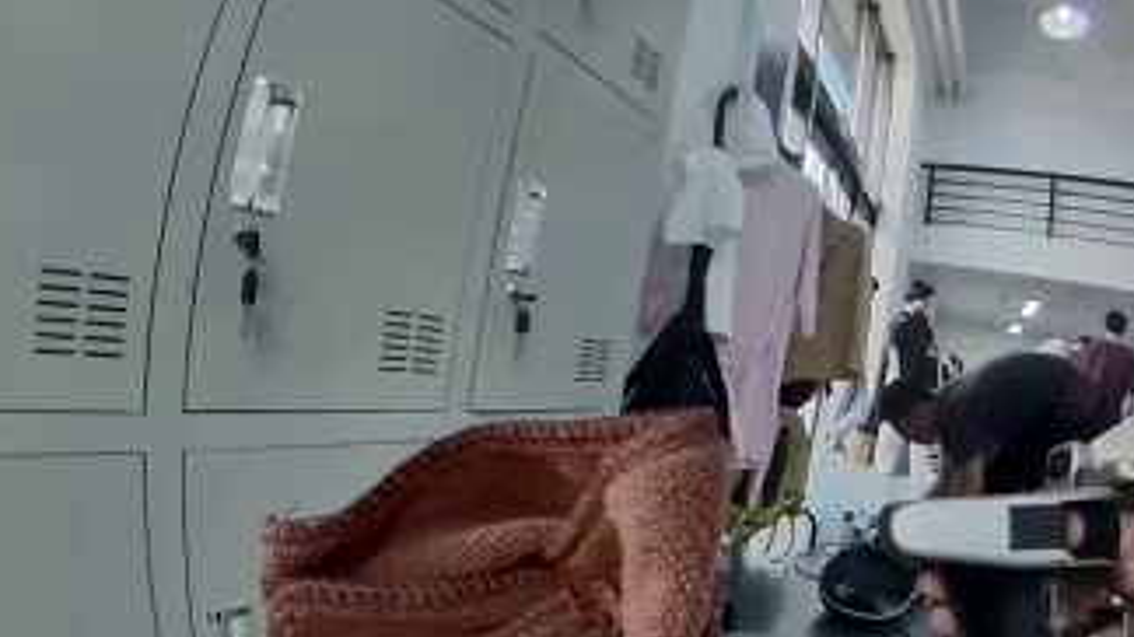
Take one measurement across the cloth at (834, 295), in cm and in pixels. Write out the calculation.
Actual span ≈ 55.7 cm
Endpoints: (822, 381), (845, 218)
Apparent span = √((845 - 822)² + (381 - 218)²) = 165 px
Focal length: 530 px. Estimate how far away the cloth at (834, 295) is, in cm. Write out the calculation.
Depth = focal length × actual span / apparent span = 530 × 55.7 / 165 = 178.9 cm
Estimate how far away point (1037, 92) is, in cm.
397.5
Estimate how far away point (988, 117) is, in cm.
427.3
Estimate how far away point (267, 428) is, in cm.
39.2
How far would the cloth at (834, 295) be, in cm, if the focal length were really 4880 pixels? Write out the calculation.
Depth = focal length × actual span / apparent span = 4880 × 55.7 / 165 = 1647.4 cm
